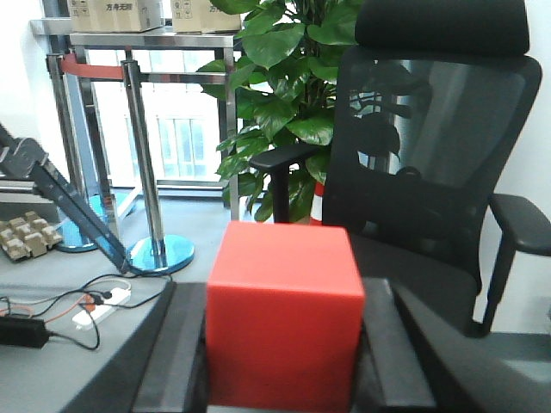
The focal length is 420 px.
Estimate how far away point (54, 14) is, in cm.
208.6
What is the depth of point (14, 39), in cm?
186.7
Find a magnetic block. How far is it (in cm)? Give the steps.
Position in the image: (284, 318)
Opposite edges: (206, 311), (361, 322)
Span in pixels = √((361 − 206)² + (322 − 311)²) = 155 px
Physical span ≈ 3.1 cm
Depth = focal length × physical span / span in pixels = 420 × 3.1 / 155 = 8.4 cm
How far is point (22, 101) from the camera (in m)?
1.990
